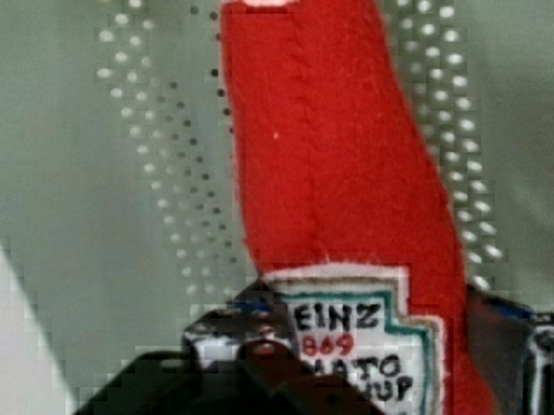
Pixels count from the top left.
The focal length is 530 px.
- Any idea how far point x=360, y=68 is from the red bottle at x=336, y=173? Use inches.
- It's about 1.3 inches.
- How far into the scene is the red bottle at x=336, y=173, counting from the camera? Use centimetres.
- 16.9 centimetres.
